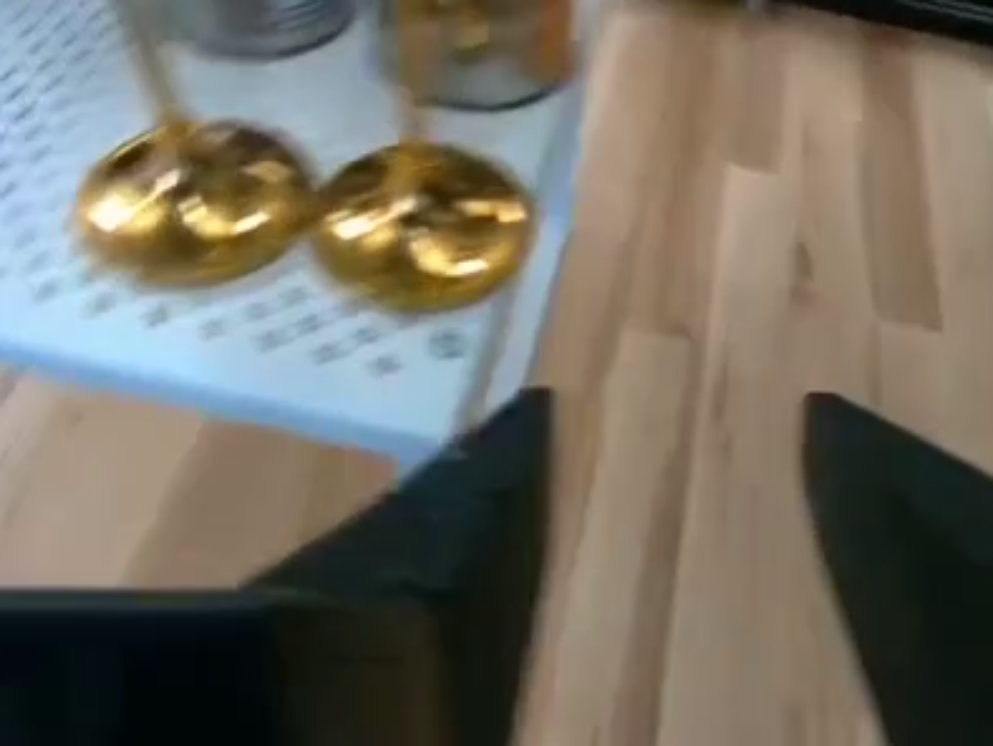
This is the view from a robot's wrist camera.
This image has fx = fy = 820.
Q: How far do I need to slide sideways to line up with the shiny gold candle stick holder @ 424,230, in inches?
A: 2.5 inches to the left
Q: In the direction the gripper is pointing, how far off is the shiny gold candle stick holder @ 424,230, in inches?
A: 5.4 inches
